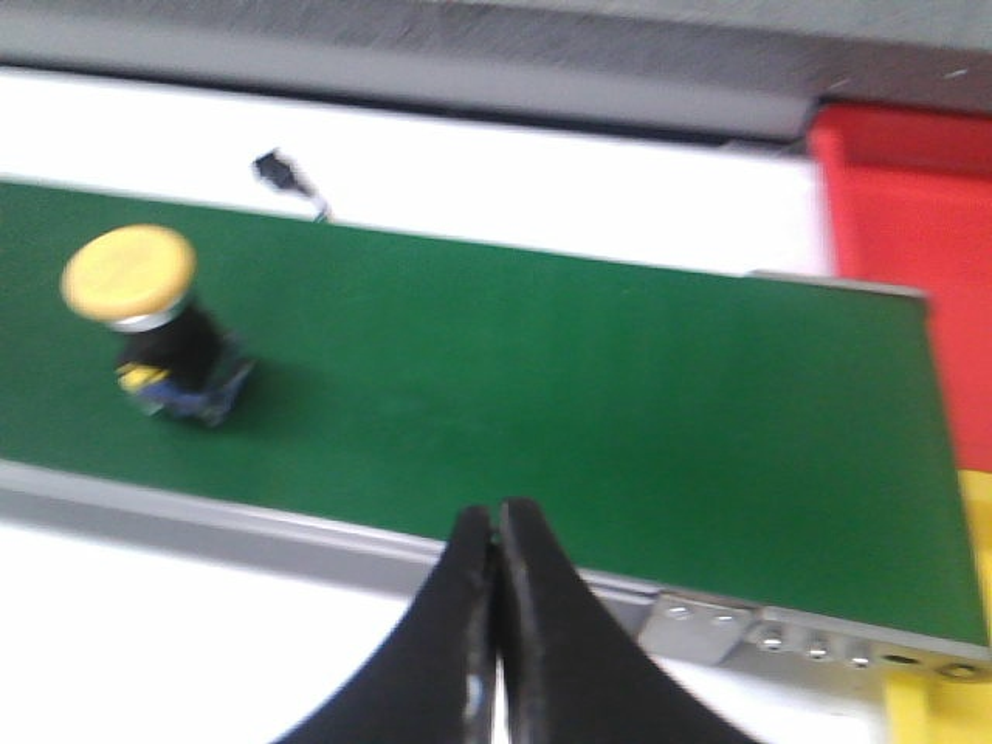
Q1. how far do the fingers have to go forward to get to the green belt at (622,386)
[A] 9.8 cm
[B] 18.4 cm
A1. B

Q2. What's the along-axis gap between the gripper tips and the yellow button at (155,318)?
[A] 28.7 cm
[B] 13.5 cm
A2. B

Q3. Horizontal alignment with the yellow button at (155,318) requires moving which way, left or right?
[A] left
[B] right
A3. A

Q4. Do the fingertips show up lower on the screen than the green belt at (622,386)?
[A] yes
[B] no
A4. A

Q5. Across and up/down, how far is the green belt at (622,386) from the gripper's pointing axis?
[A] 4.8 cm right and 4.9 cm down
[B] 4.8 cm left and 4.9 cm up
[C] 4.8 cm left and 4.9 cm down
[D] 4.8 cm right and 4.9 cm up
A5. A

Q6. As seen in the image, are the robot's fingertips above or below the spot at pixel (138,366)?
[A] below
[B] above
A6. A

